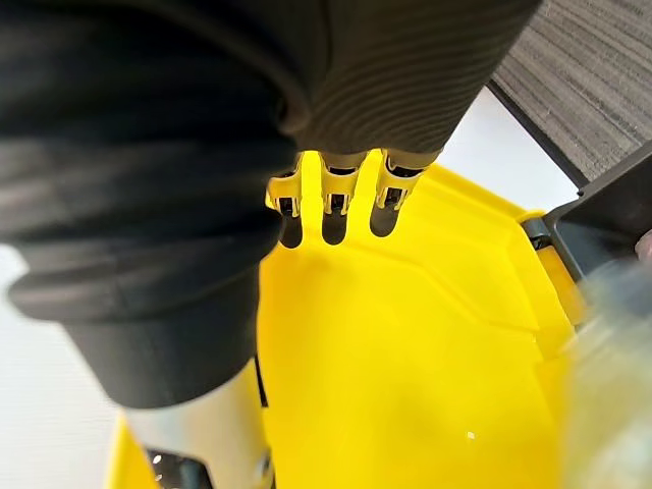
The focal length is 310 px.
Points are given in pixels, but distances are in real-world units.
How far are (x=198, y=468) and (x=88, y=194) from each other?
0.058 metres

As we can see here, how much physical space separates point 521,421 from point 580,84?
0.715 meters

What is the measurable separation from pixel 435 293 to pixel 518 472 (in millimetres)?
119

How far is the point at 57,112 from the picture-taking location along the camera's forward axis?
3.5cm

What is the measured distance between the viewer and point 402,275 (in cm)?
23.4

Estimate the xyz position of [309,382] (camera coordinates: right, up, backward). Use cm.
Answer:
(-0.4, -7.0, -17.0)

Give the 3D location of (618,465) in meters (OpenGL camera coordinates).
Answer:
(0.166, -0.114, -0.162)

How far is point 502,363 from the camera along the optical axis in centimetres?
22.5

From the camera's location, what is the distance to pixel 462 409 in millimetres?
197

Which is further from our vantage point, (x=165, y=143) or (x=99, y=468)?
(x=99, y=468)

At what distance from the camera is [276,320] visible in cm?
17.7

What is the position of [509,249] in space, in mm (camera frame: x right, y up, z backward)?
(177, 7, -281)

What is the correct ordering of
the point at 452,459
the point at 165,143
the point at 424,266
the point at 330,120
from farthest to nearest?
1. the point at 424,266
2. the point at 452,459
3. the point at 330,120
4. the point at 165,143

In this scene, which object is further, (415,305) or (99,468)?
(415,305)

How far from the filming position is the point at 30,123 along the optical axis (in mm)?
35

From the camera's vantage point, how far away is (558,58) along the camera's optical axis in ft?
2.102

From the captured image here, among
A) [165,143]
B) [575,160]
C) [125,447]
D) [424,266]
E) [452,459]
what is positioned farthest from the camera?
[575,160]

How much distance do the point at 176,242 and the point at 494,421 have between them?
23.1 cm

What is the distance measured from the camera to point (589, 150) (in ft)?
1.887

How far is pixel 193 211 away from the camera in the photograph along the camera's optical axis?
0.155 ft

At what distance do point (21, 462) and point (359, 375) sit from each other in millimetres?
168

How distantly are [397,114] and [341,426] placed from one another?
0.153m
